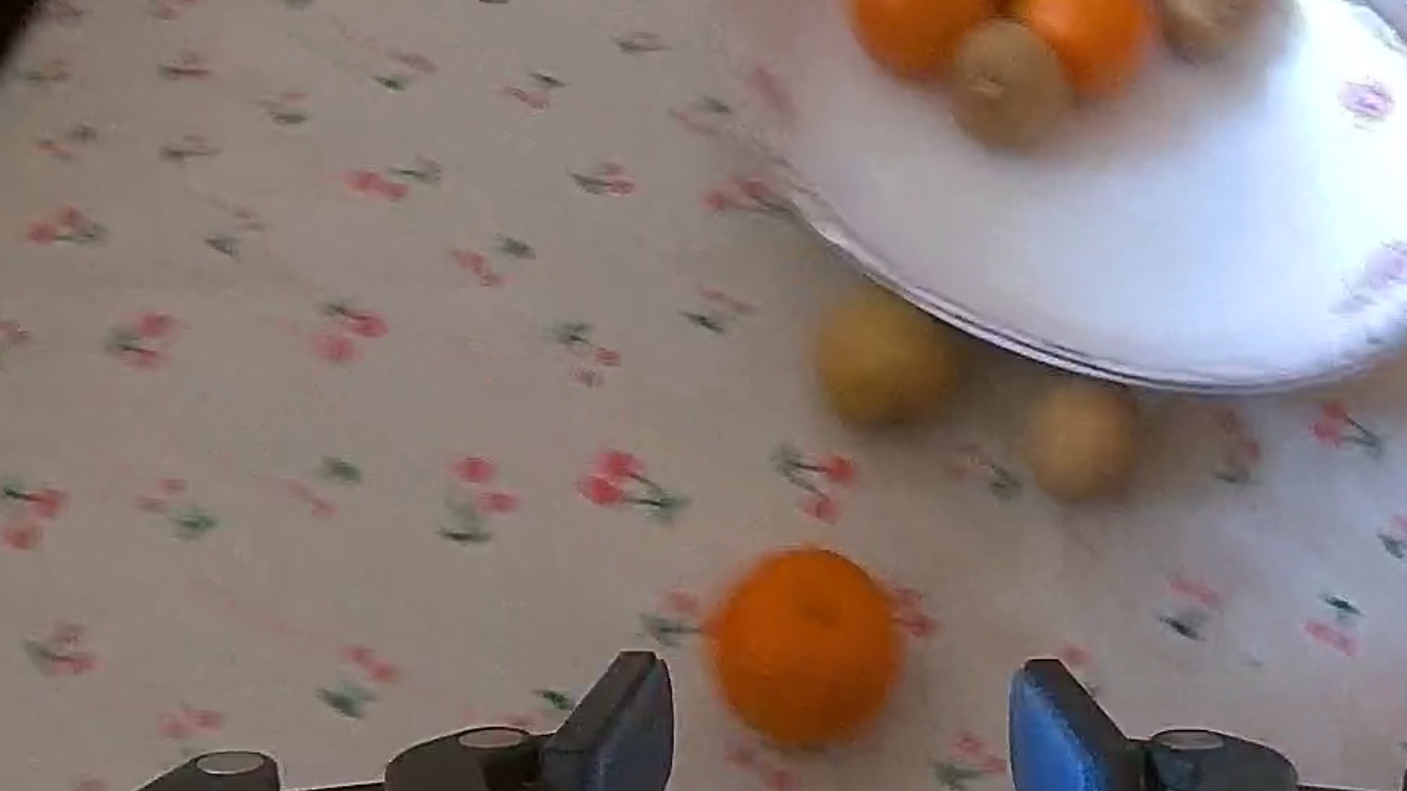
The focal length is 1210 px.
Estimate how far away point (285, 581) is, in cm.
20.5
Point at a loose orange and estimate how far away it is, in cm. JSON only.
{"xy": [806, 645], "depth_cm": 19.3}
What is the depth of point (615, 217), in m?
0.26
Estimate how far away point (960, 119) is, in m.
0.28
